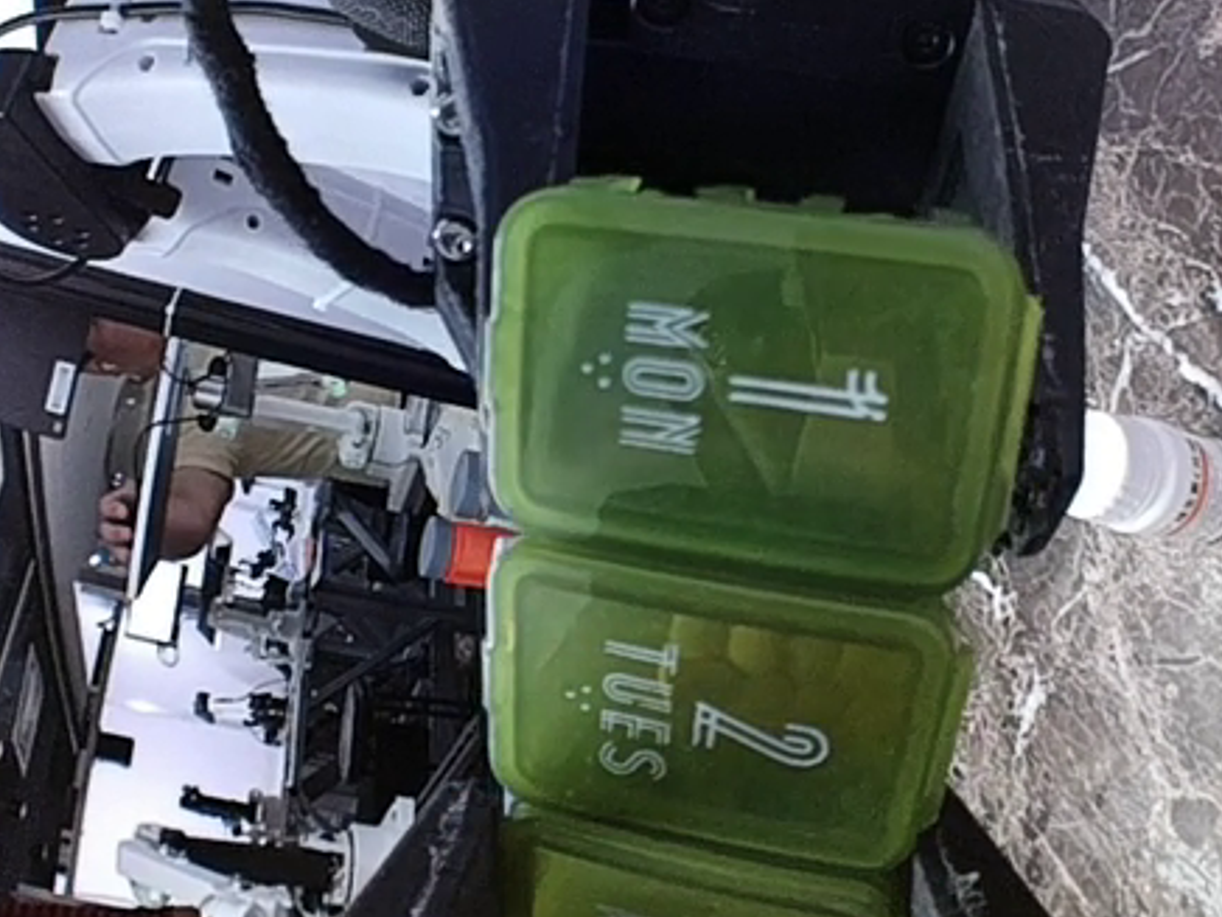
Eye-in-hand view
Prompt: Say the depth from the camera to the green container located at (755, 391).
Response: 0.070m.

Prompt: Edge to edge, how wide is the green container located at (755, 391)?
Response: 0.027m.

